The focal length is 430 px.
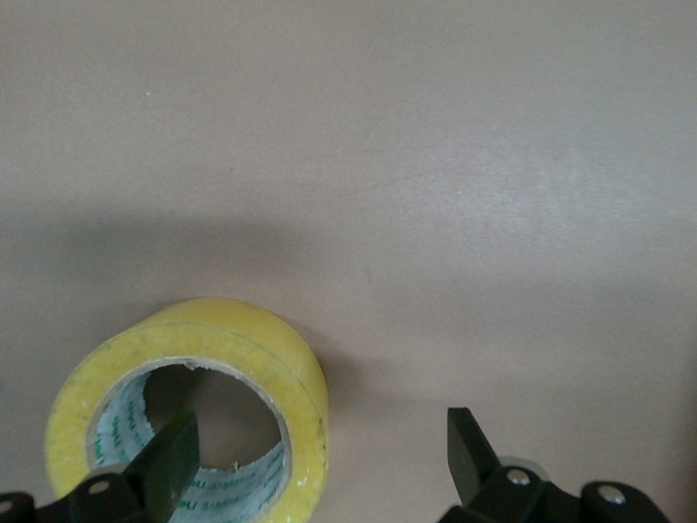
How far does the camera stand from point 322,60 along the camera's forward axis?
196 millimetres

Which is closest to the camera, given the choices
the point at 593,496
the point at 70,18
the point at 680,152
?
the point at 593,496

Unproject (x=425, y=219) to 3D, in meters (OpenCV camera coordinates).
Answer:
(0.038, -0.020, 0.206)

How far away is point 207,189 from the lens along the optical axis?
19.9cm

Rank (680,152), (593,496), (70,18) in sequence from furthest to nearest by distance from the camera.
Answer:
(680,152), (70,18), (593,496)

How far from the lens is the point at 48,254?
198mm

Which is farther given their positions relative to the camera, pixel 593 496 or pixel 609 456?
pixel 609 456

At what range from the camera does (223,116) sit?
0.644ft

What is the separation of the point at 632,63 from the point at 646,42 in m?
0.011

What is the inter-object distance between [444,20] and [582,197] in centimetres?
10.9

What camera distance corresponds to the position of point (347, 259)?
0.676 ft

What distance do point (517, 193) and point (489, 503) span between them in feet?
0.502

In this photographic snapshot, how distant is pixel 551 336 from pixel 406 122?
0.428 ft

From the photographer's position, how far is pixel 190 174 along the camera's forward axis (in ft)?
0.649

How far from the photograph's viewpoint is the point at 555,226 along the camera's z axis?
0.689 feet

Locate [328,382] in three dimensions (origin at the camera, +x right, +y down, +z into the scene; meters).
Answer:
(-0.010, 0.060, 0.211)

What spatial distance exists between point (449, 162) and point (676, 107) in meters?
0.117

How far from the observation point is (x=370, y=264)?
207mm

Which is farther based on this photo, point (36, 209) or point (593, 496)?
point (36, 209)

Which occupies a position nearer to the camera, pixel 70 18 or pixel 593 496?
pixel 593 496

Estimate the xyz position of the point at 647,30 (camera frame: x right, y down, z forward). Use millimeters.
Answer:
(144, -112, 203)

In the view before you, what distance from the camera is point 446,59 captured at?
19.9 centimetres

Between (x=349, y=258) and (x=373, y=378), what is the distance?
6.2 cm
